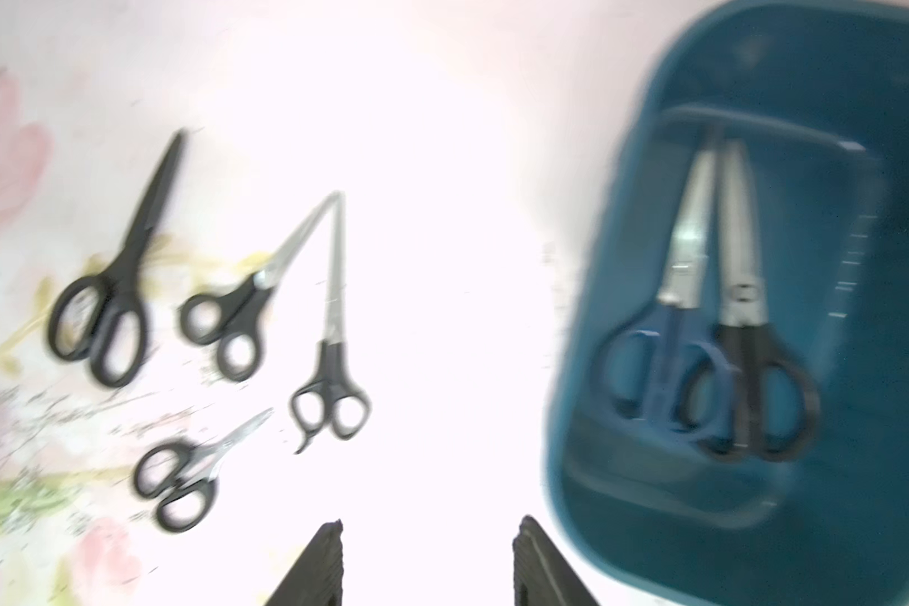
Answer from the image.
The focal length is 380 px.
If the end effector travels 34 centimetres straight along where it's pointed, does it stop short of the larger all-black scissors at <115, 284>?
no
Is the larger all-black scissors at <115, 284> sitting left or right of the fingertips?
left
